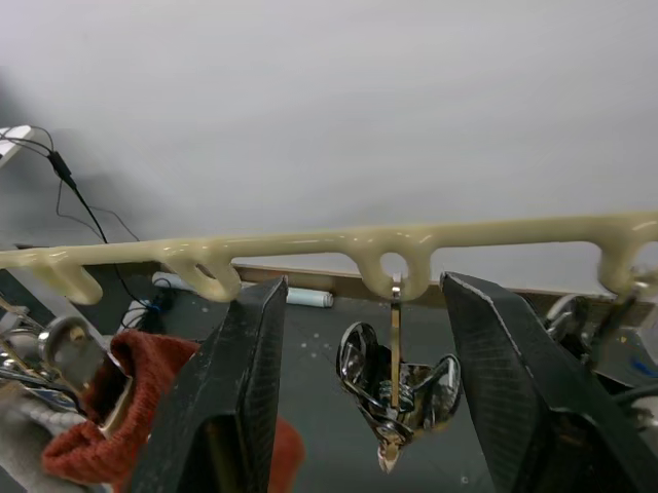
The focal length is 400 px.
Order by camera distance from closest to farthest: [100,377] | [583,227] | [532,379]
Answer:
1. [532,379]
2. [583,227]
3. [100,377]

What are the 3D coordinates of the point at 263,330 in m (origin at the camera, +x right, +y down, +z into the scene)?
(-0.013, 0.016, 0.077)

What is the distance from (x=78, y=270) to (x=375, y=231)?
0.274ft

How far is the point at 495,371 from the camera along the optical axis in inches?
2.91

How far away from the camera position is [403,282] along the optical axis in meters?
0.094

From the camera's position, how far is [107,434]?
4.28 inches

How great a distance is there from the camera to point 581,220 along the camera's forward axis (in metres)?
0.082

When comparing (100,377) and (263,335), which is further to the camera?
(100,377)

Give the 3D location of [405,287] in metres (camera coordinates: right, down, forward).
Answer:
(0.018, 0.010, 0.094)

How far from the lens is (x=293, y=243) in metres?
0.097

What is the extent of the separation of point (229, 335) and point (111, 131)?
1.006m

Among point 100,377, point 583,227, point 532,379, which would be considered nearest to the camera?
point 532,379

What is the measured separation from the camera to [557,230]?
79 mm

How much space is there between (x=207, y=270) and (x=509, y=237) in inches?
2.86

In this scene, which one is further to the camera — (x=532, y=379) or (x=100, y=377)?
(x=100, y=377)

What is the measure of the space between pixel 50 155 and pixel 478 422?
0.971m

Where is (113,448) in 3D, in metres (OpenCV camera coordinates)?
(-0.060, 0.056, 0.110)

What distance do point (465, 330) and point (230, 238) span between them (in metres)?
0.060

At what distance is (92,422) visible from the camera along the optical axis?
107mm

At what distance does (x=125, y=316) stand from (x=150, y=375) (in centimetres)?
112.5

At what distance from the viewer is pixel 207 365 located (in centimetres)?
6.6

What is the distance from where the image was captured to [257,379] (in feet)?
0.225

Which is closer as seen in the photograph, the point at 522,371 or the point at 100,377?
the point at 522,371
